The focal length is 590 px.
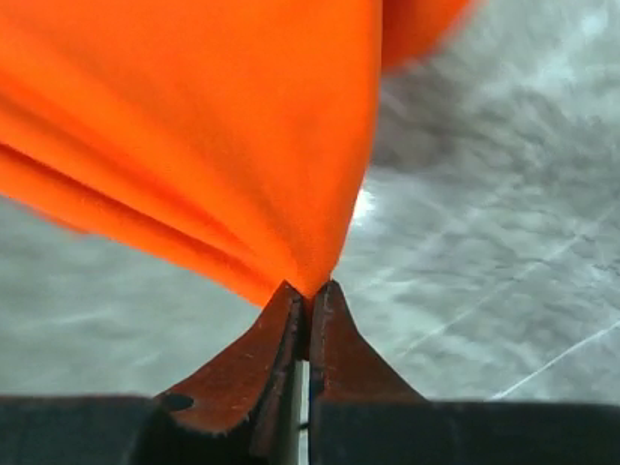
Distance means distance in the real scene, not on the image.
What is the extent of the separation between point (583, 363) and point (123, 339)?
0.238 m

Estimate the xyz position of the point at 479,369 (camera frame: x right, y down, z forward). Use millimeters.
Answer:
(78, 63, 267)

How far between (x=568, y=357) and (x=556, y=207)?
67mm

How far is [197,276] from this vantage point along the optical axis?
1.011 feet

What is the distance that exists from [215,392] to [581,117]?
201 millimetres

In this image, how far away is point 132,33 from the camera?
244mm

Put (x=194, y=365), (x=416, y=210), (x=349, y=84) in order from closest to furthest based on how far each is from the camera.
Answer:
(x=349, y=84)
(x=416, y=210)
(x=194, y=365)

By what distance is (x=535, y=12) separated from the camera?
223 mm

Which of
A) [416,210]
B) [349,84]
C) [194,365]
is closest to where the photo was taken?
[349,84]

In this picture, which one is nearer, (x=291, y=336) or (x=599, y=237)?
(x=291, y=336)

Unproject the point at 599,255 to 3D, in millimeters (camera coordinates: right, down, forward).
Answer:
(119, 10, 237)

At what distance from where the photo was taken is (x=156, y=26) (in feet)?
0.793

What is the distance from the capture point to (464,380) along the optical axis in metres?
0.271

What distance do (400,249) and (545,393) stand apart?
0.299 feet

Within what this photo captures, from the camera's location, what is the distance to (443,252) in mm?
260

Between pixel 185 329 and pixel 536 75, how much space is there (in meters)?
0.214

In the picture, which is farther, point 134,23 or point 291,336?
point 134,23

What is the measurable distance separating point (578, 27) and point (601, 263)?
95 mm

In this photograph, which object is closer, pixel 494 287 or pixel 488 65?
pixel 488 65

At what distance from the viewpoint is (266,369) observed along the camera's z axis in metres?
0.089

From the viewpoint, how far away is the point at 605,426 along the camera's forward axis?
0.033 m

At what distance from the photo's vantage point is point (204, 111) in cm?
23.6

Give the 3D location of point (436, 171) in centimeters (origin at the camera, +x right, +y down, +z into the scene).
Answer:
(5.4, -2.6, 25.2)
